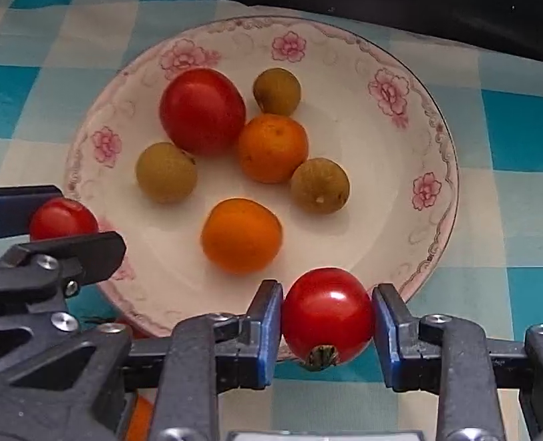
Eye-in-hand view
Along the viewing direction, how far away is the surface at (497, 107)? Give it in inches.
10.3 in
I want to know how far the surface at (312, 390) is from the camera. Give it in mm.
206 mm
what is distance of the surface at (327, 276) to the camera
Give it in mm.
137 mm
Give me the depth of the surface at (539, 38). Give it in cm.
25.5 cm
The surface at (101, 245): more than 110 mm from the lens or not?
yes
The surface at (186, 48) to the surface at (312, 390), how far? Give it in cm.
18.2 cm
